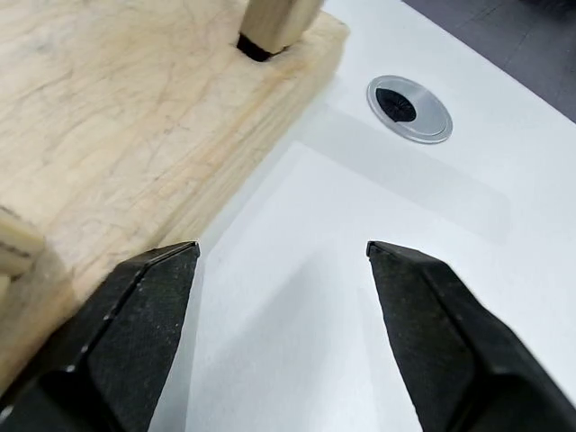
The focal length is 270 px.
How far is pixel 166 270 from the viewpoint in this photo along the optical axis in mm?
74

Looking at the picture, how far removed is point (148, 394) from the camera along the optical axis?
69 millimetres

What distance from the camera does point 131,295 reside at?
0.064 meters

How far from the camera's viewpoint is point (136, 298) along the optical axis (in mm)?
65
